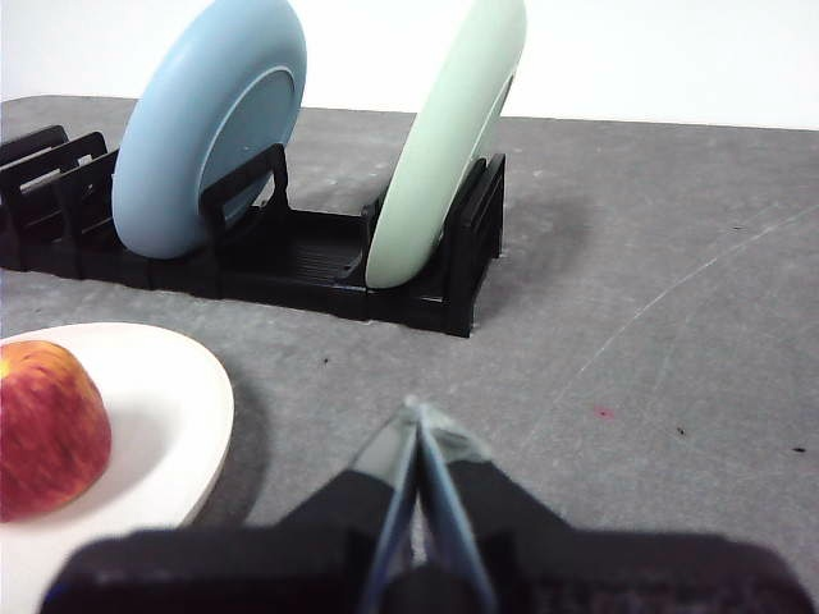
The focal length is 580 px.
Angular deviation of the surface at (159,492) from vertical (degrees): 72°
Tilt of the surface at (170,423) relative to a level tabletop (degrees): 33°
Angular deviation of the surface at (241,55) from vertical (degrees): 6°
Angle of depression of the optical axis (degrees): 34°
